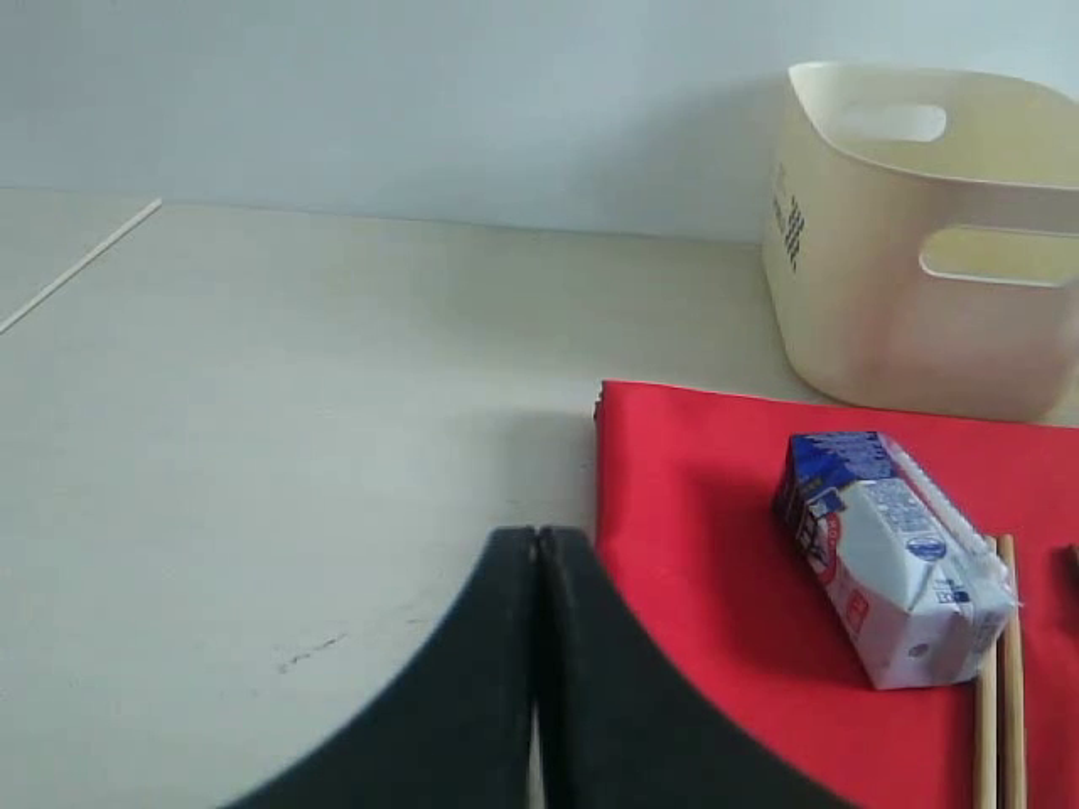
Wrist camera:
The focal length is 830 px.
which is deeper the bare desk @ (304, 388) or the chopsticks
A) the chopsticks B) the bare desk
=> B
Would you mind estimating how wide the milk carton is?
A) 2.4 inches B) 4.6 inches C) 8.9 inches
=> A
